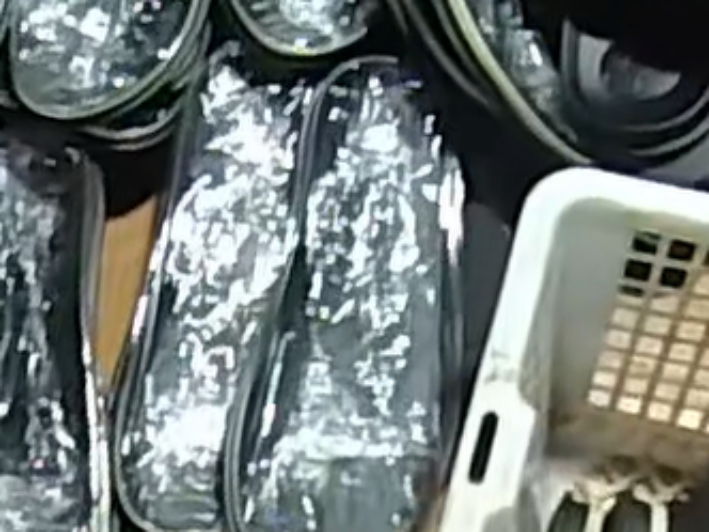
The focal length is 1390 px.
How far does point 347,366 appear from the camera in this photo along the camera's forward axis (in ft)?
1.956

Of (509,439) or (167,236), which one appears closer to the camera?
(509,439)

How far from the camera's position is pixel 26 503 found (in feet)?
1.917

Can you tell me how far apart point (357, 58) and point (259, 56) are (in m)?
0.048

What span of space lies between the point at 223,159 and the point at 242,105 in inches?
1.14

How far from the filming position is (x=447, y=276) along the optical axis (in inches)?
24.36

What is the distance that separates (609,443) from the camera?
0.632 meters

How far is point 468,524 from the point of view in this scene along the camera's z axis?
45.8cm

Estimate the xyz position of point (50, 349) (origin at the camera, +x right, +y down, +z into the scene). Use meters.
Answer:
(-0.133, 0.036, 0.608)

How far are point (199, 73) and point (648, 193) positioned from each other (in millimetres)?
243

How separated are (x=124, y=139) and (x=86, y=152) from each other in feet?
0.068

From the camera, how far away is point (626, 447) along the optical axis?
63.1 centimetres

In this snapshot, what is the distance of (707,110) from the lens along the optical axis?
620 mm

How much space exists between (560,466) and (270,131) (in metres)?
0.203

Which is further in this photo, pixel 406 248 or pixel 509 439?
pixel 406 248

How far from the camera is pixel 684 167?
24.60 inches

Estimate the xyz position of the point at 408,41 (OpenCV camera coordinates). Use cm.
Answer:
(2.5, -10.4, 63.8)

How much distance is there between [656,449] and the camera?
63.2 centimetres

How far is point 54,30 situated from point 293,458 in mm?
235

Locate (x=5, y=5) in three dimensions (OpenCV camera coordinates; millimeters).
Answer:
(-167, -124, 652)
